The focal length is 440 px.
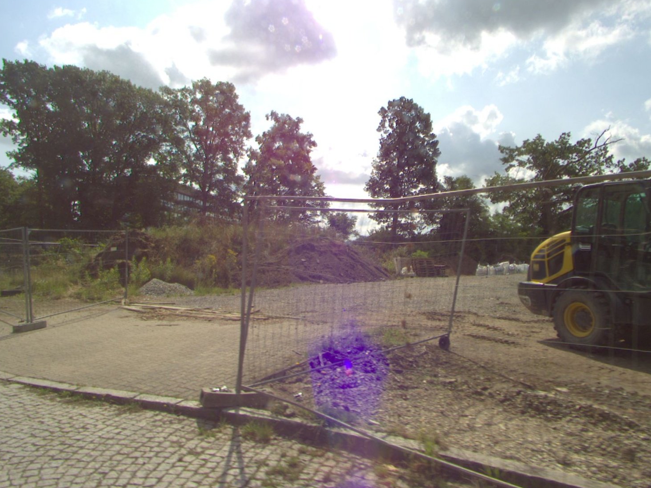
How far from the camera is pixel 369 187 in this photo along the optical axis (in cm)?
5982

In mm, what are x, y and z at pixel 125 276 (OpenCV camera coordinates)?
(-7895, 1235, 17390)

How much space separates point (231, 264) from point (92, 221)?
52.8m

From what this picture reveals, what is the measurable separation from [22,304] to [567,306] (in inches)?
528

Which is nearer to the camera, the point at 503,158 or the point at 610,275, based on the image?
the point at 610,275

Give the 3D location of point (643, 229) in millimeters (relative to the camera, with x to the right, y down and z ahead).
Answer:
(1737, -77, 2339)

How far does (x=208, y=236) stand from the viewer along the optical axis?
811 inches

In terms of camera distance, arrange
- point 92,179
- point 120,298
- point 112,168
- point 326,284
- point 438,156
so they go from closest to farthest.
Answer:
point 120,298, point 326,284, point 438,156, point 92,179, point 112,168

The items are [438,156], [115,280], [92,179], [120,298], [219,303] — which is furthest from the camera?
[92,179]

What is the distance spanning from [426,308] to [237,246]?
12021 mm

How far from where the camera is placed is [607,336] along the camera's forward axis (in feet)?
20.2

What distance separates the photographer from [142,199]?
2419 inches

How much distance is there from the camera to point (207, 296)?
14138 millimetres

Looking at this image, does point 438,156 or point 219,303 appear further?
point 438,156

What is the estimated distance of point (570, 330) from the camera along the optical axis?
6694 millimetres

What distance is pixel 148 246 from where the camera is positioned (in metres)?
18.9

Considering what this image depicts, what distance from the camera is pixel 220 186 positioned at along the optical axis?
59561mm

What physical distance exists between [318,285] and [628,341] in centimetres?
1280

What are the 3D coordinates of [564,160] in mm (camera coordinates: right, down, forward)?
(33073, -11061, 59519)

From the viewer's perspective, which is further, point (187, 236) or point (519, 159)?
point (519, 159)

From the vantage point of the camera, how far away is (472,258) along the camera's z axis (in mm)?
43229

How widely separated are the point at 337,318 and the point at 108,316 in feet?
17.3

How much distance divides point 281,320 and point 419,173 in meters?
49.3
